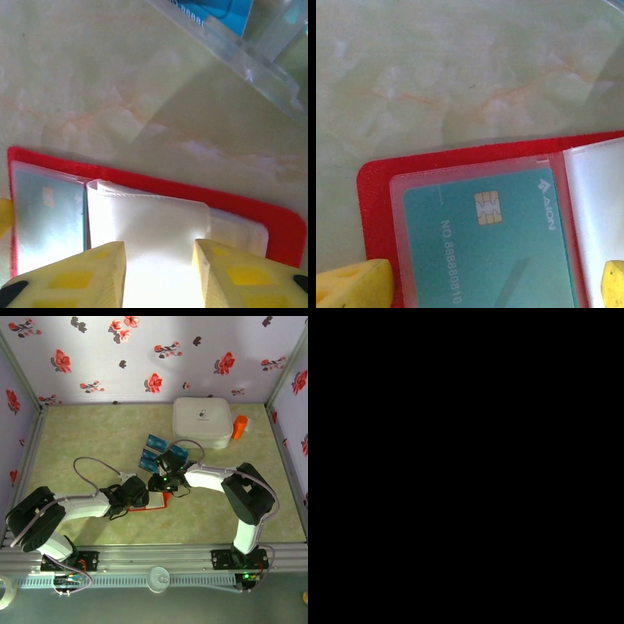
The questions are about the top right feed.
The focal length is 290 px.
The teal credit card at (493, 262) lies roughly 0.4 cm from the fingertips.
